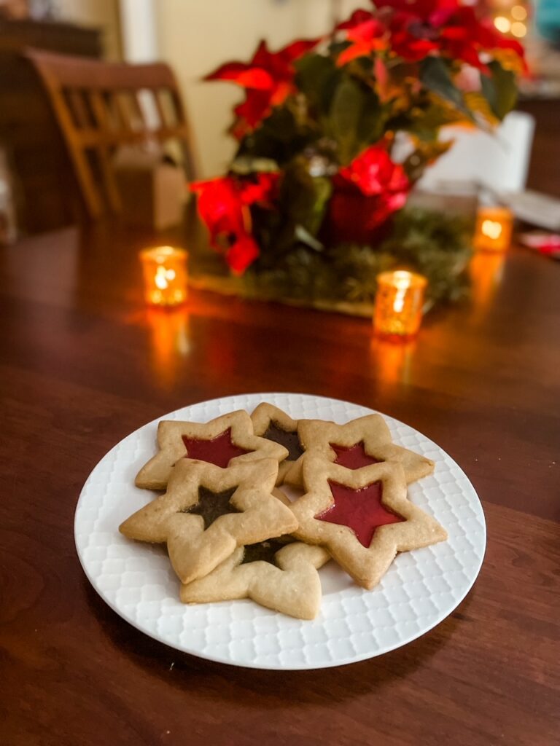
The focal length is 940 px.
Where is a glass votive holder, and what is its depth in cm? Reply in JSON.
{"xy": [399, 304], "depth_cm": 80.7}
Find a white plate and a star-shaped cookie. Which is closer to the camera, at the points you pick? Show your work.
White plate: pixel (262, 626), depth ≈ 46.4 cm
Star-shaped cookie: pixel (211, 514), depth ≈ 51.3 cm
Depths: 46.4 < 51.3
Closer to the camera: white plate
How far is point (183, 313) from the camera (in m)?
0.875
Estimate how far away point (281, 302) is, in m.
0.904
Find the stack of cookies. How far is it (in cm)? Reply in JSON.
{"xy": [265, 521], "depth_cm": 49.3}
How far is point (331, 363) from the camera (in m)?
0.767
